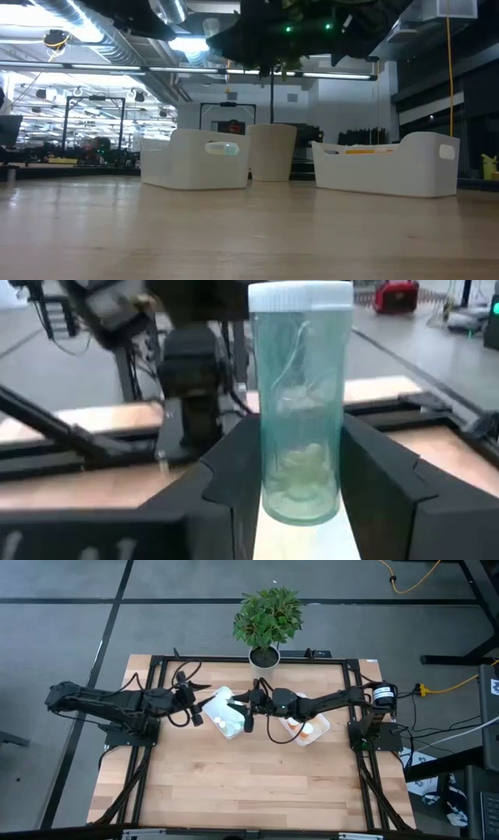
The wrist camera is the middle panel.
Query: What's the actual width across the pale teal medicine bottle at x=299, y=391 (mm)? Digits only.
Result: 21
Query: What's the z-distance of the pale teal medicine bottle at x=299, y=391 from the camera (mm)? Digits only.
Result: 88
